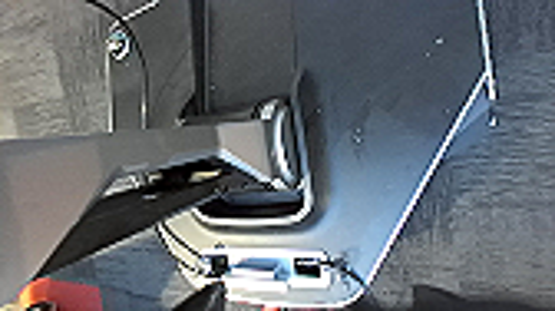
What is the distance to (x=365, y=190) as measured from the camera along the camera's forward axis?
40.0 cm

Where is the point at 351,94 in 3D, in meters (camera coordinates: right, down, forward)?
(0.116, -0.090, 0.408)

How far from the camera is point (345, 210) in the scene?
0.411m

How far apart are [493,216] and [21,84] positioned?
1.662 meters

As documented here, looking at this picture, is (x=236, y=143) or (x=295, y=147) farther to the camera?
(x=295, y=147)

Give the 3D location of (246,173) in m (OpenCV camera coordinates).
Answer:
(-0.027, 0.018, 0.334)

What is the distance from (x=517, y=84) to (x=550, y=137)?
0.119m

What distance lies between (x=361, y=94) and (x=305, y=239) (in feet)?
0.744

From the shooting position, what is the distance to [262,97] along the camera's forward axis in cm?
48.9

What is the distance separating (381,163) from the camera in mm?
391

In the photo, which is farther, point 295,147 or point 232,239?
point 232,239

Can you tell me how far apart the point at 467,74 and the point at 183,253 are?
518 millimetres

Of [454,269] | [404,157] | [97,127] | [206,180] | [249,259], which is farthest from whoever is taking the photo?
[97,127]

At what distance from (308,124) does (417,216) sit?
403 millimetres

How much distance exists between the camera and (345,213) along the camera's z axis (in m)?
0.411

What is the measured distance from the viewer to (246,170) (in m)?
0.330

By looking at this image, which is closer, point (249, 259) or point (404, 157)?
point (404, 157)

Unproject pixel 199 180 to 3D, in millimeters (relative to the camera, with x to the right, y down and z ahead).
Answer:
(-77, 25, 319)

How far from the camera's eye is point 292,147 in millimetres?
393

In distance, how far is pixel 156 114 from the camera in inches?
21.95

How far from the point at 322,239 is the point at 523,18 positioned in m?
0.575

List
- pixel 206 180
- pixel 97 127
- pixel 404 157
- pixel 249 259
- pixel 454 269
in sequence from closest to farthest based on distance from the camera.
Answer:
pixel 206 180
pixel 404 157
pixel 249 259
pixel 454 269
pixel 97 127

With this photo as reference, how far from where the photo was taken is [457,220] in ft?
2.054
